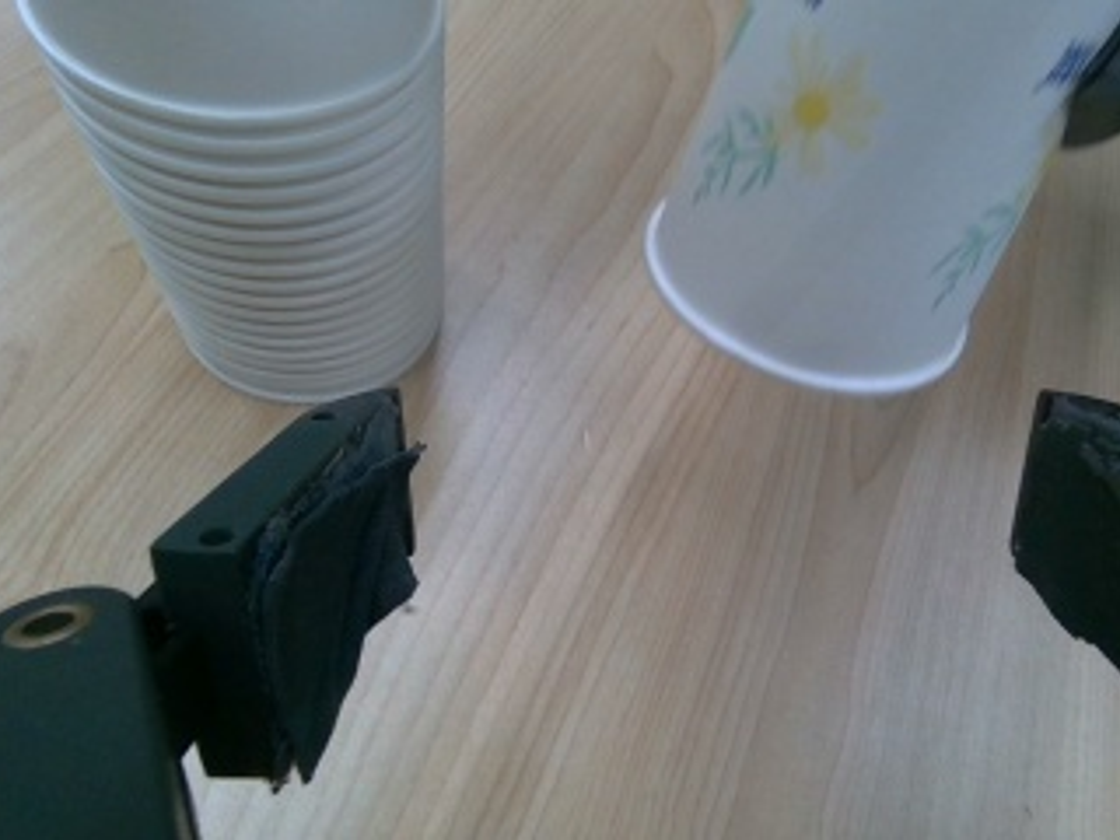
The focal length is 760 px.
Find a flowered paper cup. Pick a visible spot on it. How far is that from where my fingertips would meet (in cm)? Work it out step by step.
Where the fingertips would meet: at (701, 471), depth ≈ 11.4 cm
Flowered paper cup: at (880, 124), depth ≈ 11.5 cm
Forward = object depth − fingertip depth = 11.5 − 11.4 = 0.1 cm
Right of the fingertips ≈ 2.7 cm
Down from the fingertips ≈ -5.3 cm
Total distance = √(forward² + right² + down²) = √(0.1² + 2.7² + (-5.3)²) = 5.9 cm
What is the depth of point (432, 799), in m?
0.166
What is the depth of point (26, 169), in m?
0.223
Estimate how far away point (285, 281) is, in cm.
16.3
